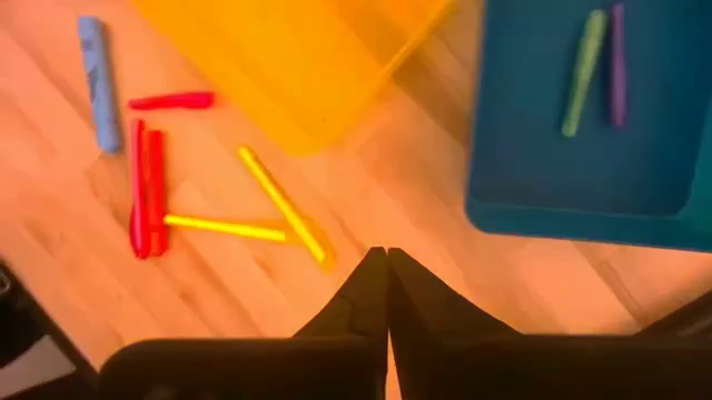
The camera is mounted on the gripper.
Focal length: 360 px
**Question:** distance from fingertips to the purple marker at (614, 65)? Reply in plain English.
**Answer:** approx 0.266 metres

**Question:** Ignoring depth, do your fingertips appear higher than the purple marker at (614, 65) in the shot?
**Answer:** No.

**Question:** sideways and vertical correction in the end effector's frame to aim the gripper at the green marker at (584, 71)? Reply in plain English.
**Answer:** You'd move 0.161 metres right and 0.053 metres up.

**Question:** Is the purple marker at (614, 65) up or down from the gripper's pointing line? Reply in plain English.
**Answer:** You'd move up.

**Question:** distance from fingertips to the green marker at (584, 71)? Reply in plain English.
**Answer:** approx 0.251 metres

